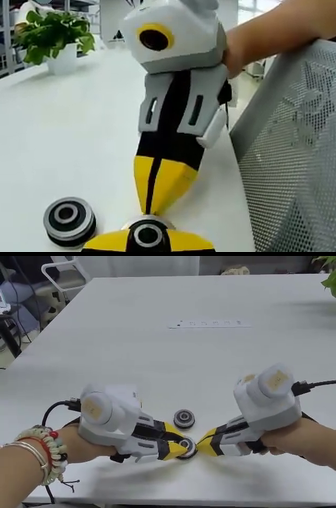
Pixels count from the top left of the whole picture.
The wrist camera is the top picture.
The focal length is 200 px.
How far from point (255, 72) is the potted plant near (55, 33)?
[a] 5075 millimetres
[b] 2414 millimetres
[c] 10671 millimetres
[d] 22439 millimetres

[a]

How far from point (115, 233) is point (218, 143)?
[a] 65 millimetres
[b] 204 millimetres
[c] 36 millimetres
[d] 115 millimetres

[b]

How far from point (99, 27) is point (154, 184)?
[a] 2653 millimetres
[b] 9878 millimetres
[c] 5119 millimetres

[c]

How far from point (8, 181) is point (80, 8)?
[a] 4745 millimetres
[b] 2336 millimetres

[a]

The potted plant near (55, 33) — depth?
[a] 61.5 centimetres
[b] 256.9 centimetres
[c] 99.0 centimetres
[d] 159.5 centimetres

[a]

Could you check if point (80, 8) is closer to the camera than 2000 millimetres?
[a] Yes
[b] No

[b]

